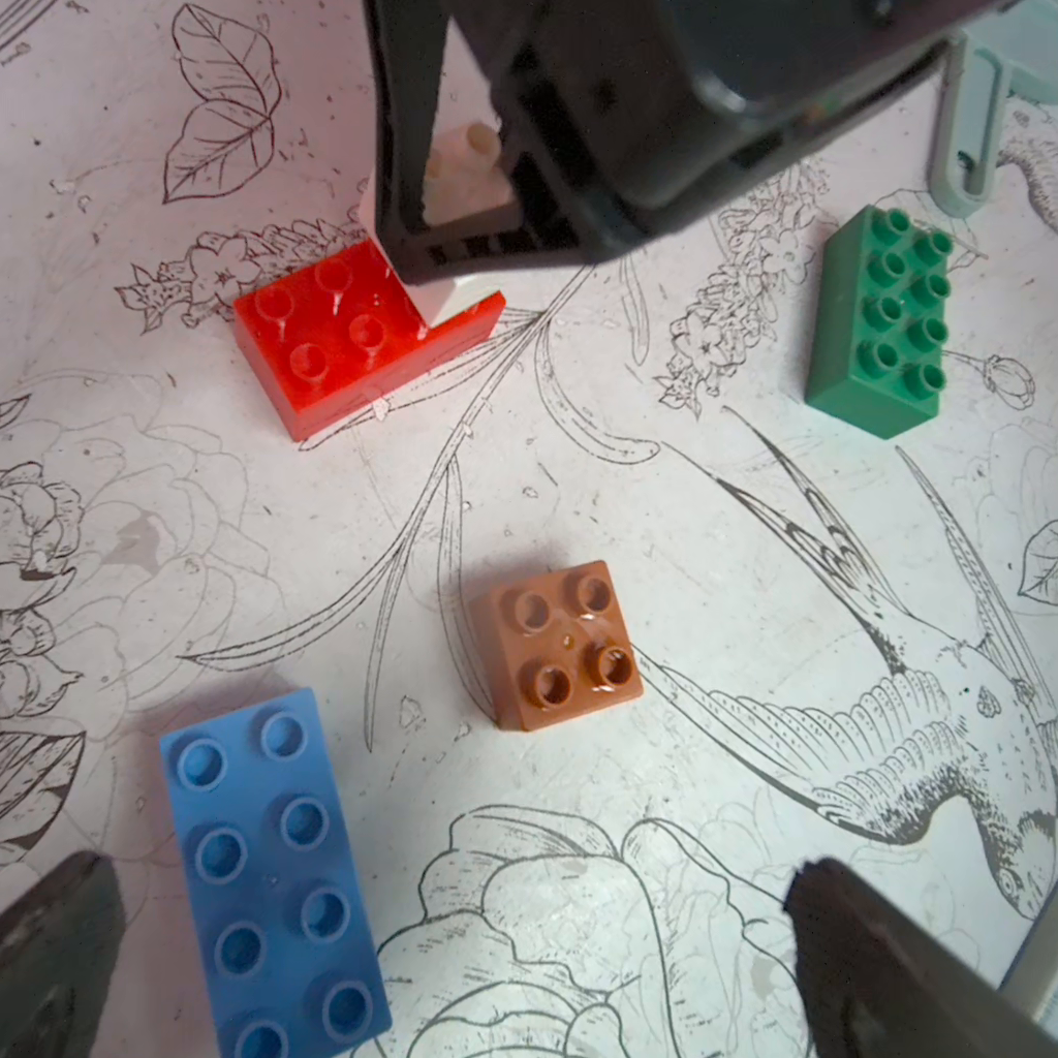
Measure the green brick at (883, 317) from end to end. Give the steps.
True size ≈ 7.1 cm
Endpoints: (870, 432), (897, 210)
Apparent size = √((897 − 870)² + (432 − 210)²) = 224 px
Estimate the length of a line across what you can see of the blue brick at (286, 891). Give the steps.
True size ≈ 3.2 cm
Endpoints: (192, 913), (357, 875)
Apparent size = √((357 − 192)² + (913 − 875)²) = 169 px
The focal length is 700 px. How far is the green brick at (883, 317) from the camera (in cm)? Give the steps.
Distance from the camera = focal length × true size / apparent size = 700 × 7.1 / 224 = 22.2 cm
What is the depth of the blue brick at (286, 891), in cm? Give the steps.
Distance from the camera = focal length × true size / apparent size = 700 × 3.2 / 169 = 13.3 cm
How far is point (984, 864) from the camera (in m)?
0.198
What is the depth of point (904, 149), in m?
0.272
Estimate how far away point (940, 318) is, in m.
0.220
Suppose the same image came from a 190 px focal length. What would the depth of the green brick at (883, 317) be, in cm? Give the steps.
Distance from the camera = focal length × true size / apparent size = 190 × 7.1 / 224 = 6.0 cm
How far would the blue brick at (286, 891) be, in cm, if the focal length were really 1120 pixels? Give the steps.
Distance from the camera = focal length × true size / apparent size = 1120 × 3.2 / 169 = 21.2 cm
